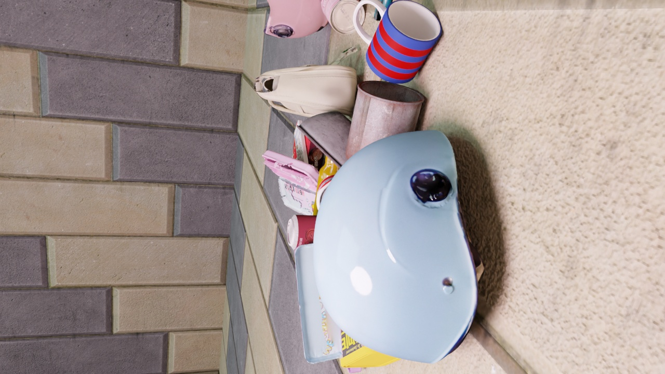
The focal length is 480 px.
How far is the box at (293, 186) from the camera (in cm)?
105.0
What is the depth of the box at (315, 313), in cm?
80.4
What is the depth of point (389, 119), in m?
0.62
